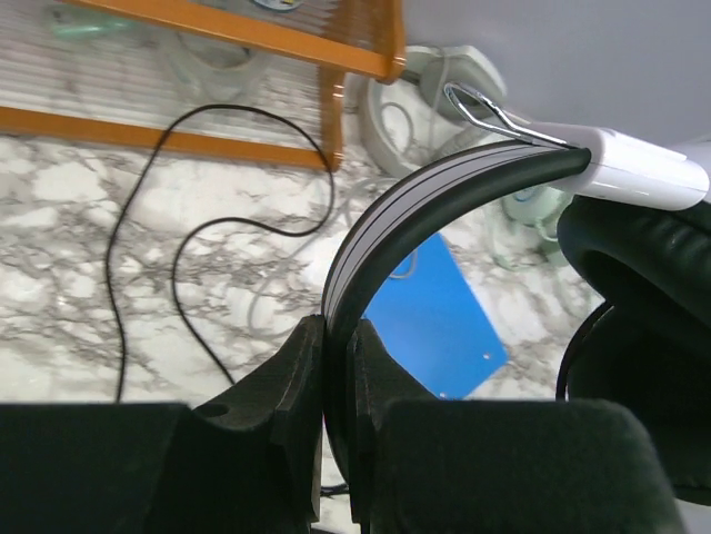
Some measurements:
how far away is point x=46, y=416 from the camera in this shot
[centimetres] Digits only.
3.3
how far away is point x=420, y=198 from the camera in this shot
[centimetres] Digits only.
11.9
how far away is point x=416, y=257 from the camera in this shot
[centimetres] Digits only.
57.1
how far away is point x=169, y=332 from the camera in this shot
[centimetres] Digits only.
43.2
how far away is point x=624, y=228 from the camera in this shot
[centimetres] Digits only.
14.1
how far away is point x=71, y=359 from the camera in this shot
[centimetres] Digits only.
39.1
